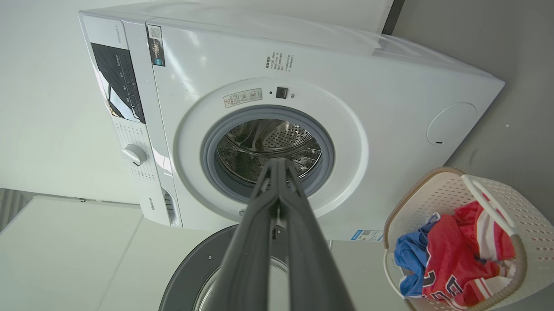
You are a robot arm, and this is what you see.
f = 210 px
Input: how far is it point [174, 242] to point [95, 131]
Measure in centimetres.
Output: 71.5 cm.
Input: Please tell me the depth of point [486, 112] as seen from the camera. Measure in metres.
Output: 0.485 m.
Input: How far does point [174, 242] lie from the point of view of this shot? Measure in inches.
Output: 47.9 in.
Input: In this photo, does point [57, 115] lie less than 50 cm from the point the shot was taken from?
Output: Nope.
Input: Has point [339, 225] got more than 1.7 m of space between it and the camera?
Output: Nope.
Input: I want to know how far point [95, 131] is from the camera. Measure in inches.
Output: 41.5 in.
